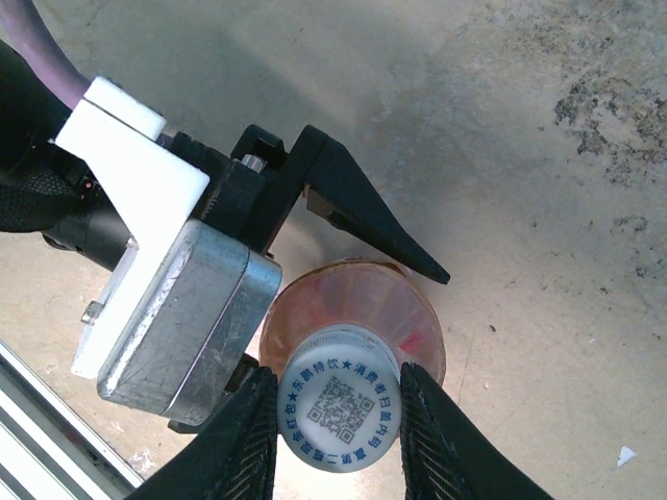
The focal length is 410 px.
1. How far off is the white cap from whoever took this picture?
Roughly 9.4cm
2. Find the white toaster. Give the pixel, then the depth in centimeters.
I can't answer that: there isn't a white toaster in the photo.
